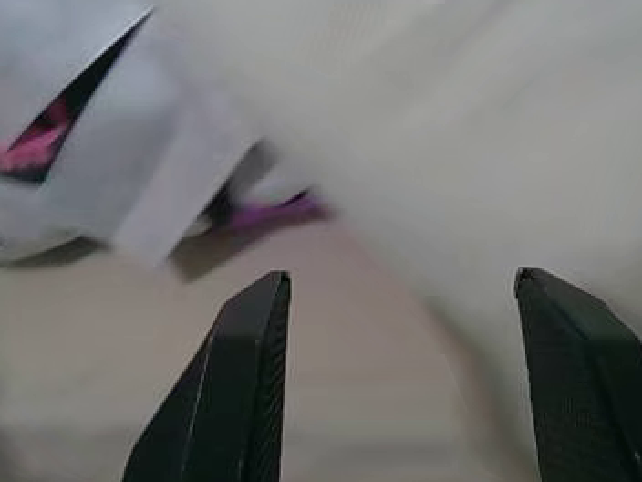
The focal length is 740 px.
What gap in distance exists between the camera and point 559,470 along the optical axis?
0.091 m

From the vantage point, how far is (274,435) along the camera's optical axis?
0.092 meters

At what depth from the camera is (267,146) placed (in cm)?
24.3

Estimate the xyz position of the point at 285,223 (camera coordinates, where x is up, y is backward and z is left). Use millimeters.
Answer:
(6, -259, 13)

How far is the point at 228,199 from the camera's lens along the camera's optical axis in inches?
10.04

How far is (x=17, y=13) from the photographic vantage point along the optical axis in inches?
9.63

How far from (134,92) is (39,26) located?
0.039 metres

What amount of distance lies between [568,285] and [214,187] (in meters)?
0.159

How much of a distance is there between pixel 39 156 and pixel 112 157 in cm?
2.6

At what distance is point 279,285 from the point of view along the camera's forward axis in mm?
105

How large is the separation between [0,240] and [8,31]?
77mm

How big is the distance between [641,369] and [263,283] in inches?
1.95

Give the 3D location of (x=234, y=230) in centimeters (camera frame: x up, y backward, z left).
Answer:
(0.4, -26.8, 3.2)

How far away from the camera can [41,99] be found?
0.836 ft

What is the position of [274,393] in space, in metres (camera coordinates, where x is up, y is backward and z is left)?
(-0.019, -0.094, 0.006)

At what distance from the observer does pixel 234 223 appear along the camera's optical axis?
263 millimetres

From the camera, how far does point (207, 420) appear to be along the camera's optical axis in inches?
3.04
